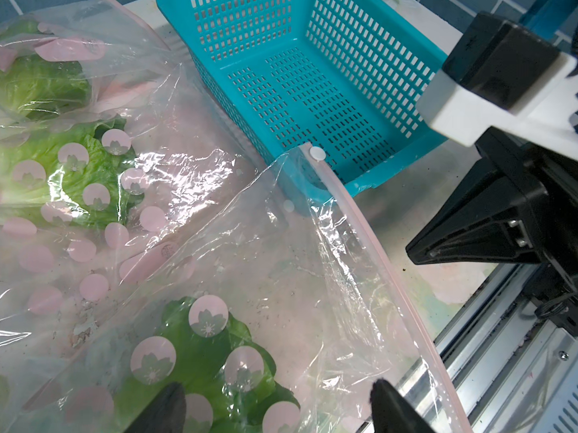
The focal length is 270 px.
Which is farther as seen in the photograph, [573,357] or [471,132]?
[573,357]

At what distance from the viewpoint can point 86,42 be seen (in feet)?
0.990

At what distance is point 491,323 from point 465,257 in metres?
0.198

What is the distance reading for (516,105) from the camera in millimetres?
130

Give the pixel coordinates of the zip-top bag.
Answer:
[317, 273]

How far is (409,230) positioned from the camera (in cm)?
36.3

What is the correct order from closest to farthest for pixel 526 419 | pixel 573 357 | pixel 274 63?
pixel 526 419 → pixel 573 357 → pixel 274 63

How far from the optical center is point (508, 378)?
0.304 meters

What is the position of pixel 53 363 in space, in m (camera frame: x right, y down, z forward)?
(-0.234, 0.136, 0.248)

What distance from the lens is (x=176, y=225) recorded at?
29.9 cm

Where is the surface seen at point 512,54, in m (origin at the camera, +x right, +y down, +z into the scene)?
(0.094, -0.064, 0.122)

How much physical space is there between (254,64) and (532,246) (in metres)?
0.423

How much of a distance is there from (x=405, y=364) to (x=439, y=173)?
0.849 ft

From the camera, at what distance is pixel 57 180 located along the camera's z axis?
0.242 metres

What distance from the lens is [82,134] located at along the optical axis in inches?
9.92

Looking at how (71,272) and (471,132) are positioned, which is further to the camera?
(71,272)

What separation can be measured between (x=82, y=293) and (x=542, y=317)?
0.529 metres

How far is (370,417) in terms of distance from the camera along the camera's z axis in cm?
26.9
